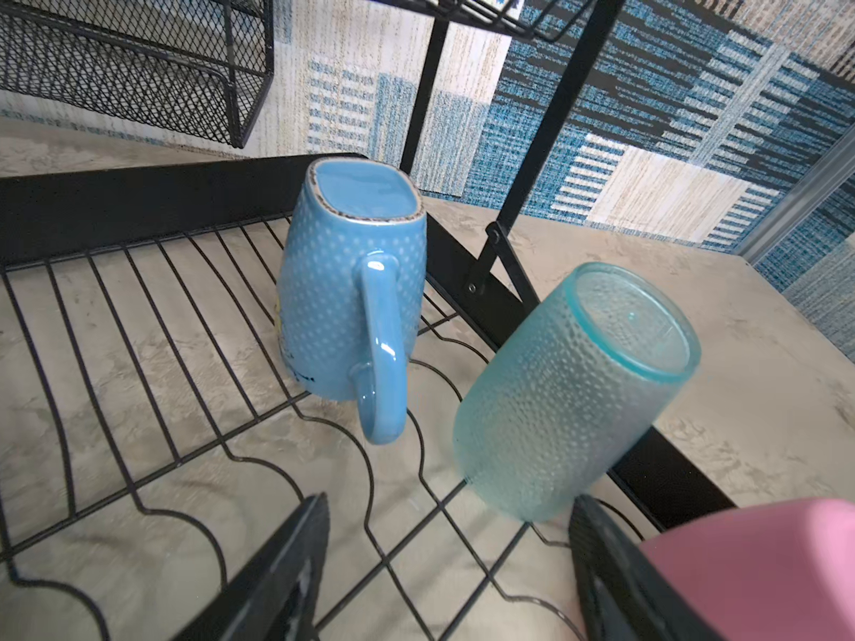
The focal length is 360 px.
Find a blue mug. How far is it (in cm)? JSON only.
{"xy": [352, 274], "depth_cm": 15.4}
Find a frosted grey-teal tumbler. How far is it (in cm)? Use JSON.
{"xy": [573, 390], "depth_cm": 14.1}
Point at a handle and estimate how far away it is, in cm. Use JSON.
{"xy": [380, 377], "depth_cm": 15.4}
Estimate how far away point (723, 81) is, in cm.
44.7
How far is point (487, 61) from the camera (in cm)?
38.3
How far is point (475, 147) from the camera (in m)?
0.442
